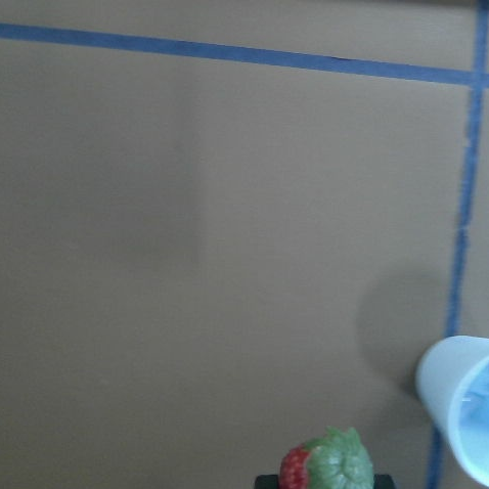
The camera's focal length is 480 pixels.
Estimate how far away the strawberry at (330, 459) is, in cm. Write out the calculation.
Actual span ~ 2.9 cm
Endpoints: (282, 459), (370, 459)
Apparent span = 370 - 282 = 88 px
Distance from the camera = focal length * actual span / apparent span = 480 * 2.9 / 88 = 15.8 cm
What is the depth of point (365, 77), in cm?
32.2
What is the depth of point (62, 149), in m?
0.309
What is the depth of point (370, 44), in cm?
32.2
